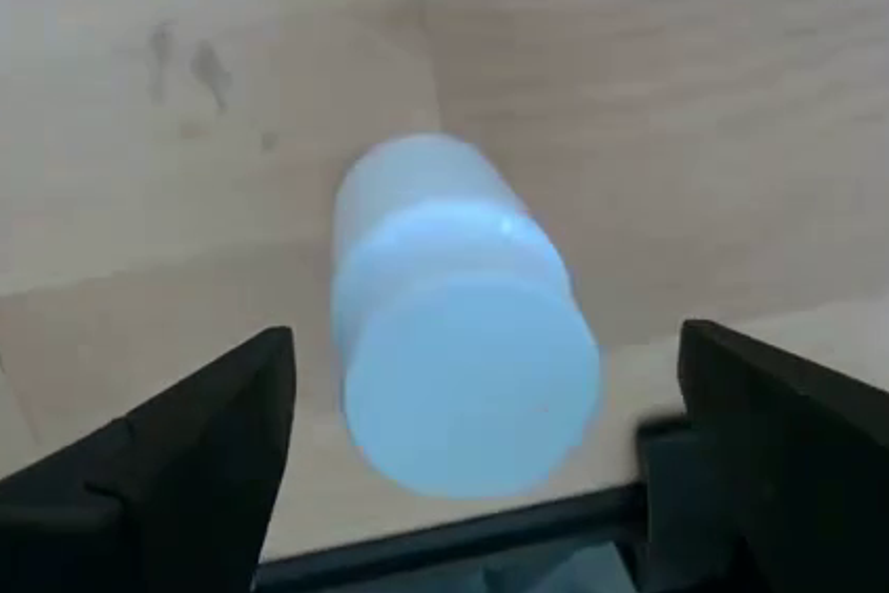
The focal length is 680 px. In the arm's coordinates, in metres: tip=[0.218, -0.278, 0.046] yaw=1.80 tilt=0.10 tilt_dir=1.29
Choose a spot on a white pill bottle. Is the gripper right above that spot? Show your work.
White pill bottle: pixel (457, 324)
Spot straight below the gripper: (482, 343)
Offset right in the image ≈ -0.007 m
Offset up in the image ≈ 0.014 m
Image right, in the arm's axes = (cos(yaw), sin(yaw)) = (cos(1.80), sin(1.80)) = (-0.227, 0.974)
Image up, in the arm's axes = (-sin(yaw), cos(yaw)) = (-0.974, -0.227)
Move = offset right · image right + offset up · image up = -0.007 · (-0.227, 0.974) + 0.014 · (-0.974, -0.227) = (-0.012, -0.010) m
Target = tip + move = (0.218, -0.278) + (-0.012, -0.010) = (0.206, -0.288) m
Distance to move = √((-0.012)² + (-0.010)²) = 0.016 m
Lined up (within 0.02 m)? 0.016 < 0.02, so yes
